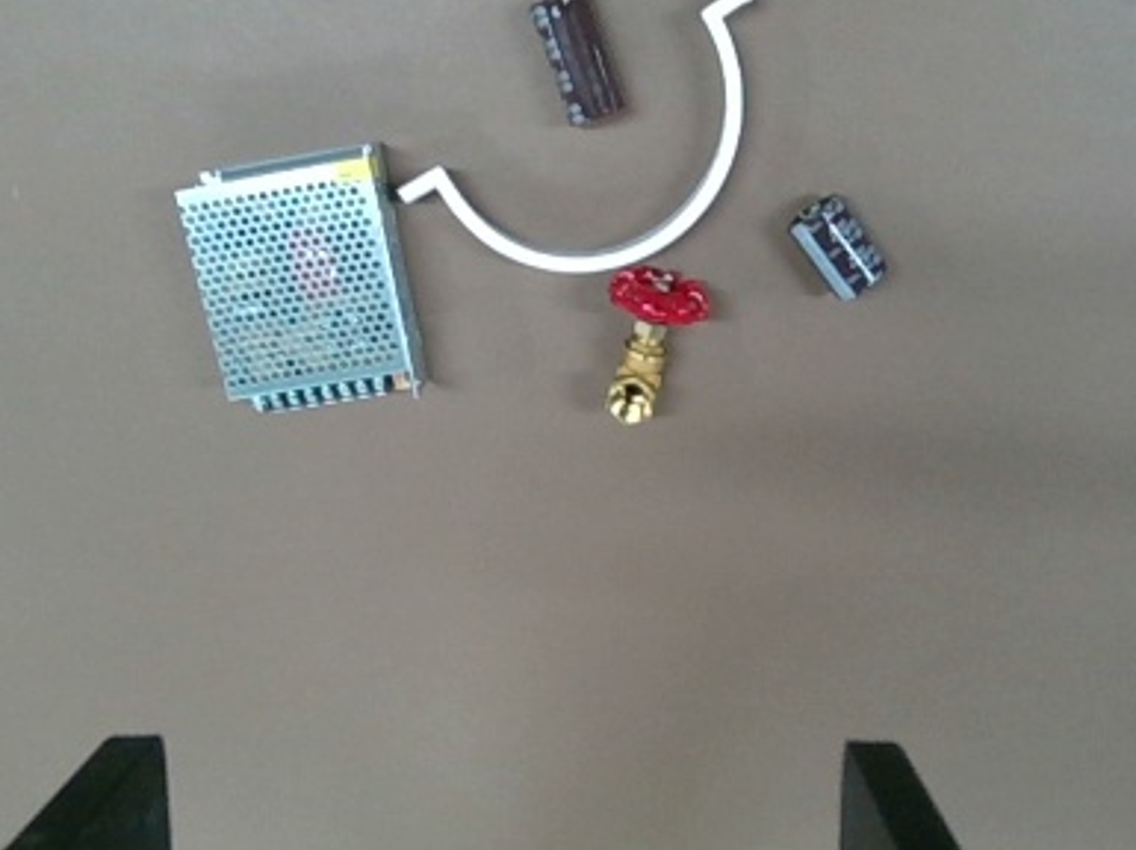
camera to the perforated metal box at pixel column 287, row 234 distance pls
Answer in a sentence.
The range from the camera to the perforated metal box at pixel column 287, row 234 is 56.5 cm.

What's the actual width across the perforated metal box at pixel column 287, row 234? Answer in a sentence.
Width-wise, the perforated metal box at pixel column 287, row 234 comes in at 10.3 cm.

